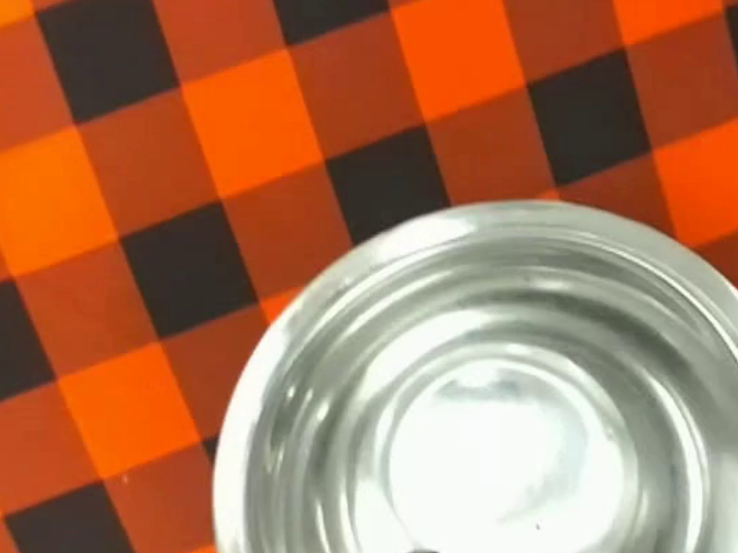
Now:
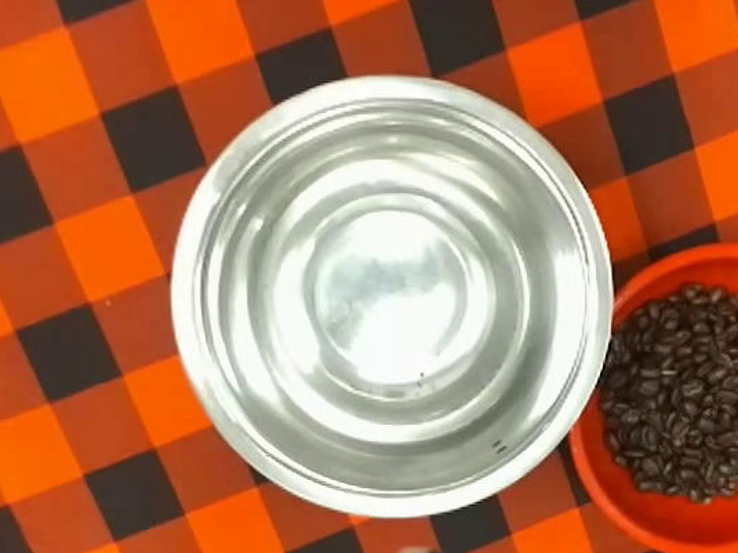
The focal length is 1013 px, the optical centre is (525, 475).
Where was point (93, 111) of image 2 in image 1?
[109, 234]
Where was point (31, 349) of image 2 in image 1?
[23, 540]
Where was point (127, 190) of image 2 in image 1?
[153, 336]
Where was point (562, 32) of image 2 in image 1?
[725, 127]
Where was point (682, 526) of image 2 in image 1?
out of view
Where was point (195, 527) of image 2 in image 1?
out of view
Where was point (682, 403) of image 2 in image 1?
out of view
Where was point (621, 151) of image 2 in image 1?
out of view
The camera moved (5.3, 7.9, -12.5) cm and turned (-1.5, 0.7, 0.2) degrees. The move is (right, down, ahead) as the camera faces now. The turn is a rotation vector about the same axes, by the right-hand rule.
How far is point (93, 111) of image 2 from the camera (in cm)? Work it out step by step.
Same point in image 1: (109, 234)
Lens distortion: small
Corrected for the turn = (109, 234) rotated by (1.5, -0.7, -0.2) degrees = (91, 206)
Parallax in y = 206 - 111 = 95 px
Pixels from centre = 206 - 475 = -269 px
Depth = (focal length × move down - pixels from centre × move ahead) / parallax = (1013 × 7.9 - (-269) × (-12.5)) / 95 = (8002.7 - 3362.5) / 95 = 4640.2 / 95 = 48.8 cm
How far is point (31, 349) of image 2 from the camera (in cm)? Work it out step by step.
Same point in image 1: (23, 540)
Lens distortion: small
Corrected for the turn = (23, 540) rotated by (1.5, -0.7, -0.2) degrees = (8, 516)
Parallax in y = 516 - 349 = 167 px
Pixels from centre = 516 - 475 = 41 px
Depth = (focal length × move down - pixels from centre × move ahead) / parallax = (1013 × 7.9 - 41 × (-12.5)) / 167 = (8002.7 - (-512.5)) / 167 = 8515.2 / 167 = 51.0 cm
